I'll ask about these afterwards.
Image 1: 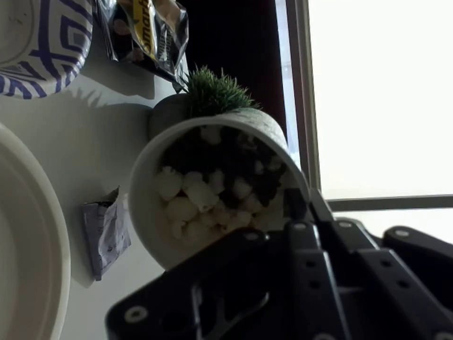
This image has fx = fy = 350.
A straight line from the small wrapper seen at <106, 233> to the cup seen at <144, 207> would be 14.9 cm long.
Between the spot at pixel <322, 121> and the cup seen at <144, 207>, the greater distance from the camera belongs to the spot at pixel <322, 121>.
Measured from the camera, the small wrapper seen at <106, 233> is 31.1 cm away.
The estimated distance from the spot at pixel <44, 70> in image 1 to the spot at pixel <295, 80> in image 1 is 106.2 cm.
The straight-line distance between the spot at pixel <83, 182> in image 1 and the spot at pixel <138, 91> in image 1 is 13.8 cm.
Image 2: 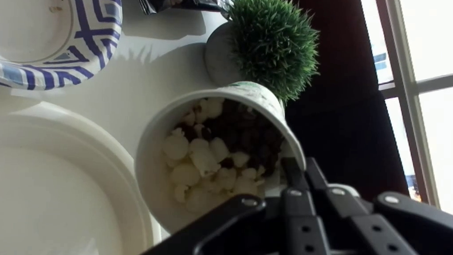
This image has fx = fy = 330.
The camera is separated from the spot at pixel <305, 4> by 100.2 cm.
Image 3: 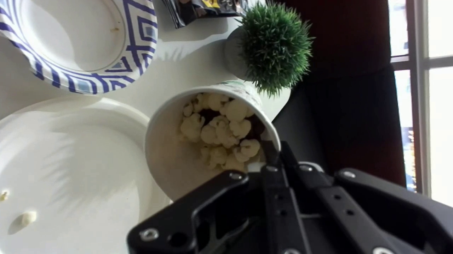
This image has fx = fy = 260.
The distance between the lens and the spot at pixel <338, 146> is 130.6 cm.
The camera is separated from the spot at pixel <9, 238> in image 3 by 23.8 cm.
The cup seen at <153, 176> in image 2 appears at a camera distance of 18.1 cm.
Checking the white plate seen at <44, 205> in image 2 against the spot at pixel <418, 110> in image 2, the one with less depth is the white plate seen at <44, 205> in image 2.
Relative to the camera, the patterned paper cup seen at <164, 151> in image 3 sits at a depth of 19.0 cm.
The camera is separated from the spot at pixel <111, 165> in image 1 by 34.5 cm.
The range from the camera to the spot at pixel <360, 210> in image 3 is 9.1 cm.
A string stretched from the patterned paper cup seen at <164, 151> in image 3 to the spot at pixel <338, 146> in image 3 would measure 126.8 cm.
